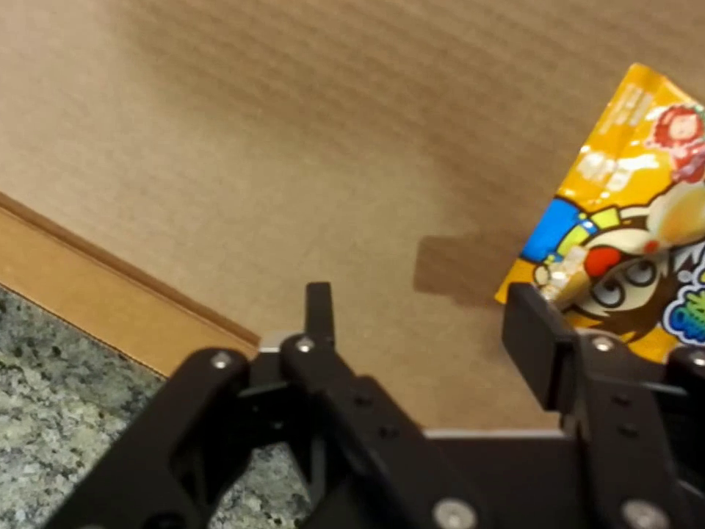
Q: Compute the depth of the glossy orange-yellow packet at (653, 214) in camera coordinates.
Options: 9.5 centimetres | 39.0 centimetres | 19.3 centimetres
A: 19.3 centimetres
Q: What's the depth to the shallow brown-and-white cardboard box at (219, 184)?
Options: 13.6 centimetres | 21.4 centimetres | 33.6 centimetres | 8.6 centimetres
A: 21.4 centimetres
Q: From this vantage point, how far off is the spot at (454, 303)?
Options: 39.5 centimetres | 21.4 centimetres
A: 21.4 centimetres
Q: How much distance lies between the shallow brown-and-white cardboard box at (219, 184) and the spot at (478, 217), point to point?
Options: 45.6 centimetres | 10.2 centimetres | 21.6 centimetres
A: 10.2 centimetres
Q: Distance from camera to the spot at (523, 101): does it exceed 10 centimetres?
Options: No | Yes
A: Yes
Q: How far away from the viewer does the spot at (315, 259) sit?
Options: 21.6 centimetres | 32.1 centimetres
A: 21.6 centimetres
